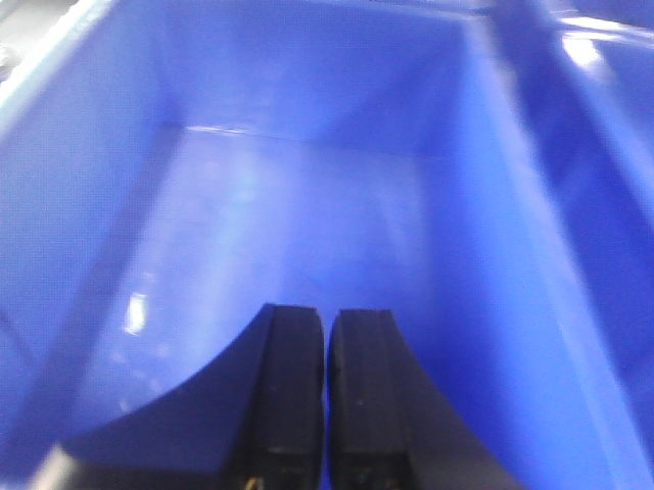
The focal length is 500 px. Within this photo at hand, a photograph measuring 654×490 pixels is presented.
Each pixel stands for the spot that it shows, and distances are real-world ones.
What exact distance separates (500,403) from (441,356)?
4.11 inches

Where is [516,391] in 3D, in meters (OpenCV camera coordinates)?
(0.118, 0.100, 0.298)

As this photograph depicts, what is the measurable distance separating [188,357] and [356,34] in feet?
1.141

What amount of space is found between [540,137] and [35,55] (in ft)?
1.537

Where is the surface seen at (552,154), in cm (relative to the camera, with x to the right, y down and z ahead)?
(23.6, -6.7, 50.7)

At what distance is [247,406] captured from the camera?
75 mm

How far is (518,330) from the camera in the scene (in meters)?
0.306

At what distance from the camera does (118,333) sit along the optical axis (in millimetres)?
402

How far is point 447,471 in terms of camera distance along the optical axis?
66mm

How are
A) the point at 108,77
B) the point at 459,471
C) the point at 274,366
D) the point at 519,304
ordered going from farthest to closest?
the point at 108,77 > the point at 519,304 > the point at 274,366 > the point at 459,471

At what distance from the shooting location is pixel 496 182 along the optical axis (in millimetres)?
371

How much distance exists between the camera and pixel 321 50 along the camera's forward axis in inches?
20.64

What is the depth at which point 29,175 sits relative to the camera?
1.093 ft

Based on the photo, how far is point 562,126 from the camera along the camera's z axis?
1.616 feet

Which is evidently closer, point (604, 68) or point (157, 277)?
point (157, 277)

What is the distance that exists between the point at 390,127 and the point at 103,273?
0.342 m

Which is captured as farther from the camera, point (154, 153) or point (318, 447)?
point (154, 153)

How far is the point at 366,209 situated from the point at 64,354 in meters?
0.310

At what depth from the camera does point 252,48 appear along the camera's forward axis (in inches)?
20.65

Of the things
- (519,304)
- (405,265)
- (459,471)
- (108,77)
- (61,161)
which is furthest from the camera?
(405,265)

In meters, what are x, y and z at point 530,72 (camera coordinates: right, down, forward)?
(0.245, -0.170, 0.579)

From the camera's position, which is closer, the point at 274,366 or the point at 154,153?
the point at 274,366

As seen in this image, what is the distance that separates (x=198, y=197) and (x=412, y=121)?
0.832ft
